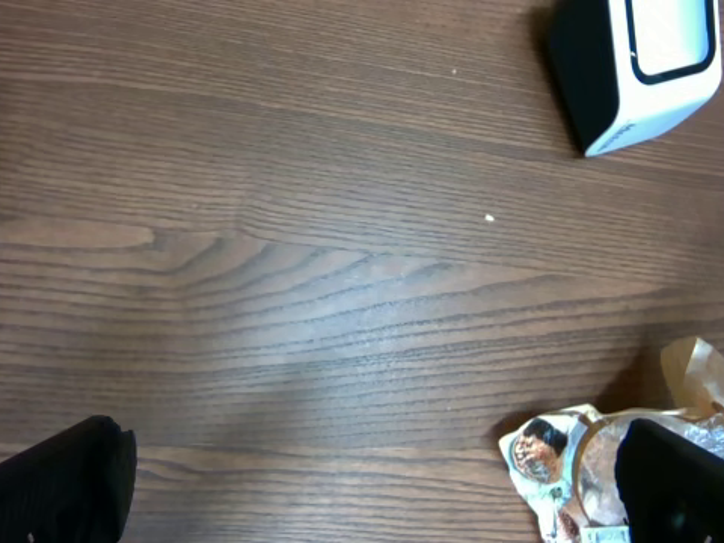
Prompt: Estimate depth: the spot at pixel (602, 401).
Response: 0.338 m

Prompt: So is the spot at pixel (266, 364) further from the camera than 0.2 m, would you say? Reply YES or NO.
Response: YES

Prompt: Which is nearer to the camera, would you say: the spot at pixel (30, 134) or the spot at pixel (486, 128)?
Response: the spot at pixel (30, 134)

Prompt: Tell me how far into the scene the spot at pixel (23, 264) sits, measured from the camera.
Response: 0.271 m

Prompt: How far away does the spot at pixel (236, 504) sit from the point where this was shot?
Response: 0.274 m

